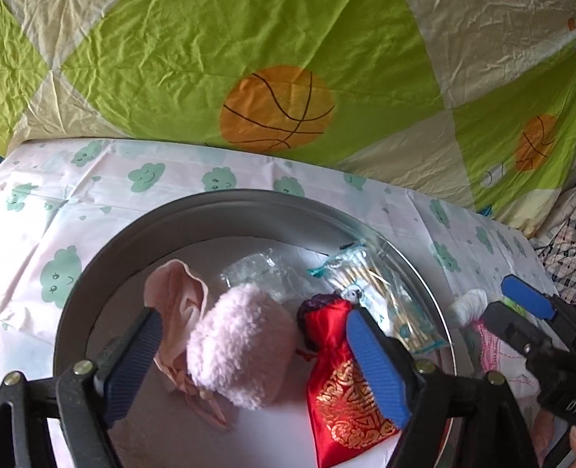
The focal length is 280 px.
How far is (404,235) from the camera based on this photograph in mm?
365

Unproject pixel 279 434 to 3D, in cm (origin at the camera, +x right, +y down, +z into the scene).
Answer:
(-0.1, 13.9, 15.4)

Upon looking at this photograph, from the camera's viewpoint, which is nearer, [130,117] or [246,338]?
[246,338]

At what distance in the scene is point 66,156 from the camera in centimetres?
30.0

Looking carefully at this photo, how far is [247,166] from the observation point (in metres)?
0.374

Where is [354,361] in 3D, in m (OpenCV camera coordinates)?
(0.045, 0.083, 0.163)

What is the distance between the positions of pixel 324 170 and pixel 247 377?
34.2 cm

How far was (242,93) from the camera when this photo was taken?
0.998ft

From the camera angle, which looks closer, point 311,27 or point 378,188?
point 311,27

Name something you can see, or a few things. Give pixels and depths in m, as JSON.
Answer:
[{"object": "crumpled sheet", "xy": [216, 21], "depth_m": 0.228}, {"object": "round grey metal tray", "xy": [81, 290], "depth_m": 0.131}, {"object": "fluffy pink plush pouch", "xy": [236, 345], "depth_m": 0.138}]

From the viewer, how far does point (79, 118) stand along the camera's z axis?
0.286 meters

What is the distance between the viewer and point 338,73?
293 mm

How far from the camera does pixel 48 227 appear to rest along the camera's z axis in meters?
0.211

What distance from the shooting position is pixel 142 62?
24.8 centimetres

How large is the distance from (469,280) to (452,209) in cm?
19.1

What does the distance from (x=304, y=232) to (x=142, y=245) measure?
15.0cm

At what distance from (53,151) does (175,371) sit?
0.402 metres

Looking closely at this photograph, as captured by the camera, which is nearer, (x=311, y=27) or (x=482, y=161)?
(x=311, y=27)
